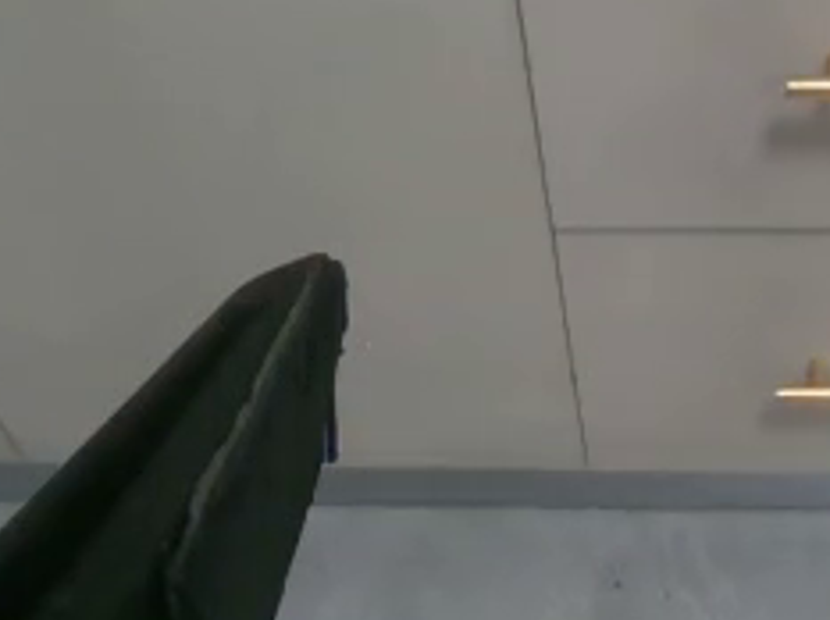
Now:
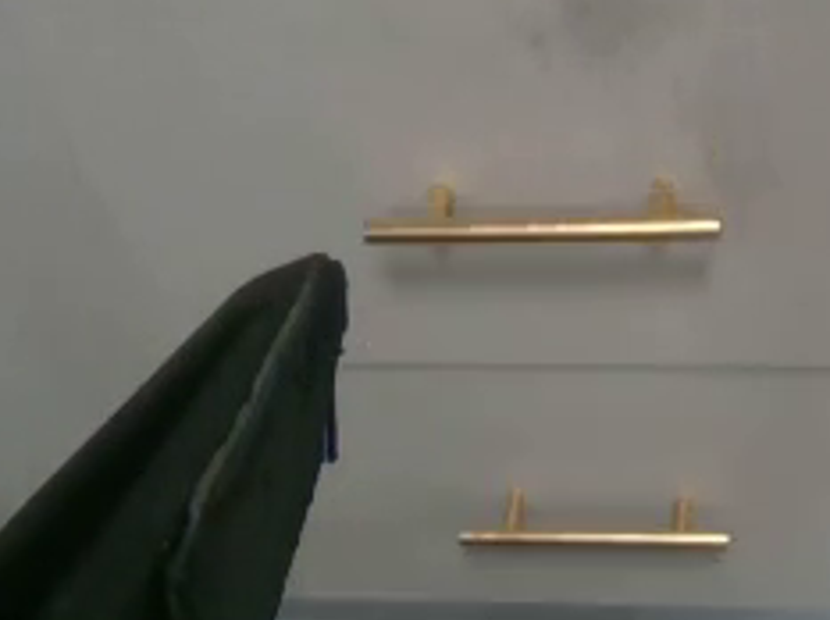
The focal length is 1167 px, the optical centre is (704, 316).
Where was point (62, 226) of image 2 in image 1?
[489, 93]
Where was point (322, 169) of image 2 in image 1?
[738, 38]
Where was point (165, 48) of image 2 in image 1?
out of view
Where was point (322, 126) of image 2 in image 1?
out of view
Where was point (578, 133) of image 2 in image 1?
out of view
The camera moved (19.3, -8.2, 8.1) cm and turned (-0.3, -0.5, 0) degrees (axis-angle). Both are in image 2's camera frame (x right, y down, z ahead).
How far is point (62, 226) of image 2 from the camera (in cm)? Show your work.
Match in image 1: (489, 93)
Lens distortion: small
Without the rotation = (489, 93) rotated by (0.3, 0.5, 0) degrees = (499, 87)
Parallax in x = 499 − 62 = 437 px
Pixels from centre = 499 − 704 = -205 px
Depth = (focal length × move right − pixels from centre × move ahead) / parallax = (1167 × 19.3 − (-205) × 8.1) / 437 = (22523.1 − (-1660.5)) / 437 = 24183.6 / 437 = 55.3 cm
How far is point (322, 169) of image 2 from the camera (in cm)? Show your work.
Match in image 1: (738, 38)
Lens distortion: small
Without the rotation = (738, 38) rotated by (0.3, 0.5, 0) degrees = (748, 31)
Parallax in x = 748 − 322 = 426 px
Pixels from centre = 748 − 704 = 44 px
Depth = (focal length × move right − pixels from centre × move ahead) / parallax = (1167 × 19.3 − 44 × 8.1) / 426 = (22523.1 − 356.4) / 426 = 22166.7 / 426 = 52.0 cm
